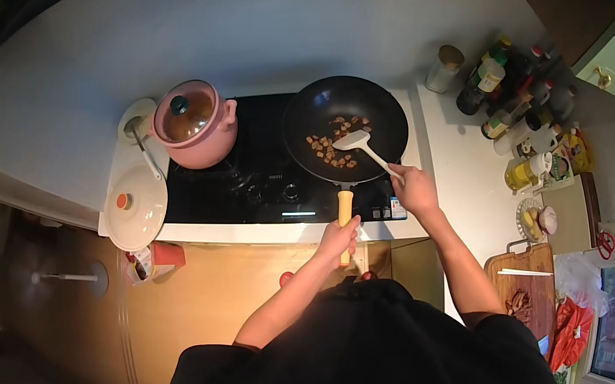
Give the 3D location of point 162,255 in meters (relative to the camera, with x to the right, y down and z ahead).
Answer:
(-0.820, 0.356, 1.337)

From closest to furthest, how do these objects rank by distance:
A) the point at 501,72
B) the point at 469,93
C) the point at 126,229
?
the point at 501,72, the point at 469,93, the point at 126,229

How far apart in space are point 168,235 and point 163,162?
0.810 feet

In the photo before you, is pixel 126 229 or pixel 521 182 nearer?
pixel 521 182

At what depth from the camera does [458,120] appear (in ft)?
2.447

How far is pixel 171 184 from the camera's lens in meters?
0.808

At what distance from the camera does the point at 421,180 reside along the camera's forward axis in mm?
466

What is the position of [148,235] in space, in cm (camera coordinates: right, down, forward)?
(-54.5, 14.7, 80.2)

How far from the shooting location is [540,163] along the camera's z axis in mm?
518

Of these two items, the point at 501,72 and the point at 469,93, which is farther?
the point at 469,93

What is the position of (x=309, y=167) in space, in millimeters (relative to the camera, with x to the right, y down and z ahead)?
(7, -66, 723)

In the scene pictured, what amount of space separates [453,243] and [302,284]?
28.5 cm

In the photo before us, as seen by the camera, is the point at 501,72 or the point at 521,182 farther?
the point at 521,182

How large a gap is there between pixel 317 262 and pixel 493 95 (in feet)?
2.489

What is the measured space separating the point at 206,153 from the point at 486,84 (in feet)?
2.634

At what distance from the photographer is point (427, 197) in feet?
1.486

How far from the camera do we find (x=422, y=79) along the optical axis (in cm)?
75.9

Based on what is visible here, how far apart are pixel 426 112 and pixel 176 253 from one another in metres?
1.466

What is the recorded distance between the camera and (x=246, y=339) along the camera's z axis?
0.416 metres

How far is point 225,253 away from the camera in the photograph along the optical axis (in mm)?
1545

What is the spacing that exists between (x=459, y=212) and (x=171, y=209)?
87.5 cm

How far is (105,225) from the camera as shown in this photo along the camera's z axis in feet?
2.582

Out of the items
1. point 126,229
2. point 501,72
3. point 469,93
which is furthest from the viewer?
point 126,229
